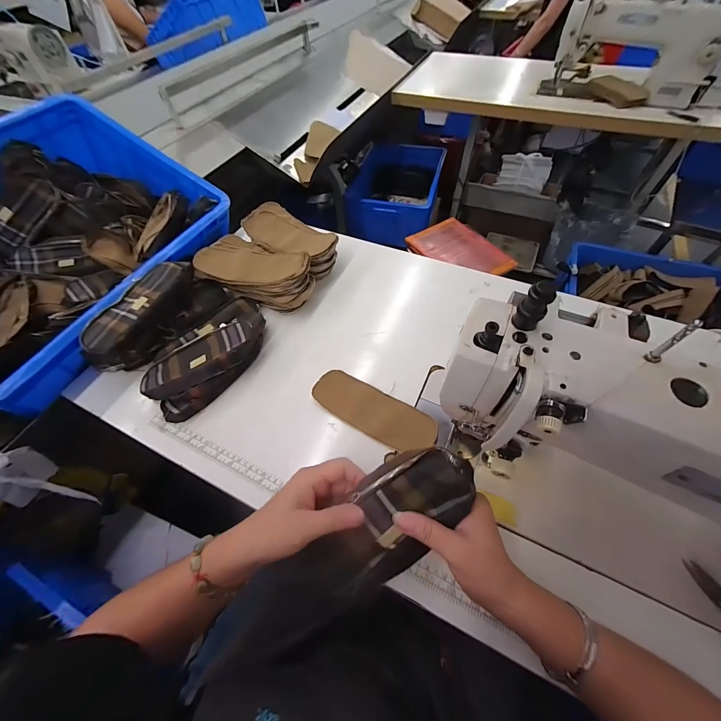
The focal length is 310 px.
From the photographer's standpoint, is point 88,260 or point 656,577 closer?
point 656,577

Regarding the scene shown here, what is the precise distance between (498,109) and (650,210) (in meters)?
1.128

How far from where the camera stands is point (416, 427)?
1.393 feet

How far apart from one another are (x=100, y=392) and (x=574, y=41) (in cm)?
155.8

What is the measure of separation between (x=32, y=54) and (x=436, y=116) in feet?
4.953

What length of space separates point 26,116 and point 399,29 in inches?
66.75

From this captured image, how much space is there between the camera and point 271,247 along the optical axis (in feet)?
1.948

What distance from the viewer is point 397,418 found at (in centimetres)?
43.7

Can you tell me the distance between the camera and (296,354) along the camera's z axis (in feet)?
1.637

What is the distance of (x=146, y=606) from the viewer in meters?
0.288

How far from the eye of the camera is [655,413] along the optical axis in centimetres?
20.4

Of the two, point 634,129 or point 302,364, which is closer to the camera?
point 302,364

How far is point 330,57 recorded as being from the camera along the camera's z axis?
4.073ft

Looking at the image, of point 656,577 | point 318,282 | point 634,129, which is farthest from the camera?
point 634,129

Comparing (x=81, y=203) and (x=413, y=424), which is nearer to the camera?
(x=413, y=424)

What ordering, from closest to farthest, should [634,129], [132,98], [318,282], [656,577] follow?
[656,577] < [318,282] < [634,129] < [132,98]

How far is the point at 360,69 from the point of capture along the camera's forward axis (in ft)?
4.185

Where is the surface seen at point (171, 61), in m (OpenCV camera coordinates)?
(-0.788, -1.245, 1.271)

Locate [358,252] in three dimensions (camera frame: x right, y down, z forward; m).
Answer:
(-0.005, -0.224, 0.632)

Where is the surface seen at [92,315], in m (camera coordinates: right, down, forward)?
(-0.410, -0.068, 0.467)

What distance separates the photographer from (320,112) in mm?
1102

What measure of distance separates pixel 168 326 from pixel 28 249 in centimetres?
35.4

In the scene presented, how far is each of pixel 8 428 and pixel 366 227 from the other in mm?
1221
